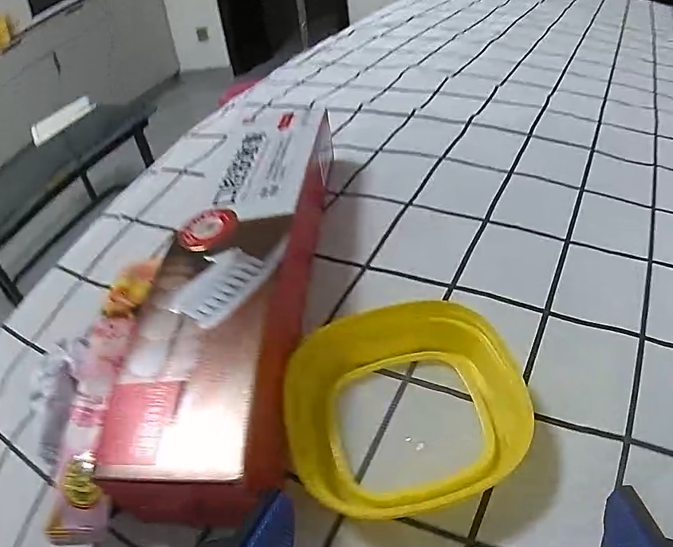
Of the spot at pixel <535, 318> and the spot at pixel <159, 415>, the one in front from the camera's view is the spot at pixel <159, 415>.
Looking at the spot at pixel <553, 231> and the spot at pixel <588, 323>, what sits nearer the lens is the spot at pixel <588, 323>.
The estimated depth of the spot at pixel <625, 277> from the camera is 18.0 centimeters.
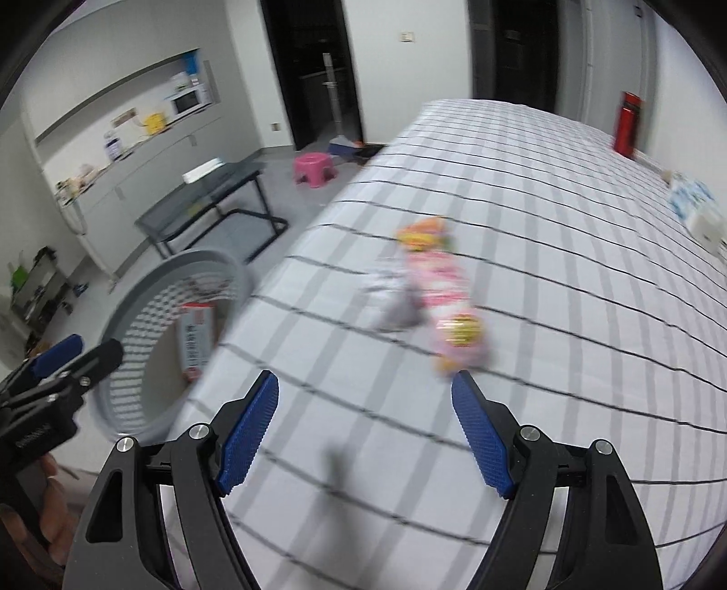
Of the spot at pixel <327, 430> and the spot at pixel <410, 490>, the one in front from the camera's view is the spot at pixel <410, 490>.
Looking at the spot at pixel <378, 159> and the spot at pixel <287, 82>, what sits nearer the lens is the spot at pixel <378, 159>.
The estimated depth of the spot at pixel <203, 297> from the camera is 37.0 centimeters.
